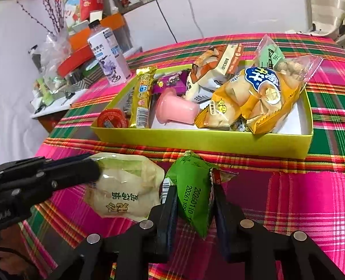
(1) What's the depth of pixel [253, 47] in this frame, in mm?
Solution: 346 millimeters or so.
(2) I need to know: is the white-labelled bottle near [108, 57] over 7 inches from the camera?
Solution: Yes.
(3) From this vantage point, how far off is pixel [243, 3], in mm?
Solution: The depth is 489 millimeters.
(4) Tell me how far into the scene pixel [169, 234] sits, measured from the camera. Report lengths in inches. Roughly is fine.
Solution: 3 inches.
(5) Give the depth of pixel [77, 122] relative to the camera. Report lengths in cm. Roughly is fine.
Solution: The depth is 37 centimeters.
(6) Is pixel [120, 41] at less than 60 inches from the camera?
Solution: Yes.
